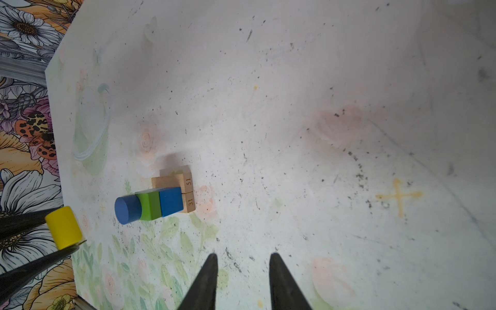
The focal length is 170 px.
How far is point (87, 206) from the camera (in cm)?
46.2
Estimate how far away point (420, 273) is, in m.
0.125
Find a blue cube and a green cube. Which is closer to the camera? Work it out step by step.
Blue cube: pixel (171, 197), depth ~ 22.1 cm
Green cube: pixel (148, 197), depth ~ 19.8 cm
Depths: 19.8 < 22.1
Answer: green cube
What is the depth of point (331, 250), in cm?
15.5
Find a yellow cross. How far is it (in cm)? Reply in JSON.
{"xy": [396, 182], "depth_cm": 12.8}
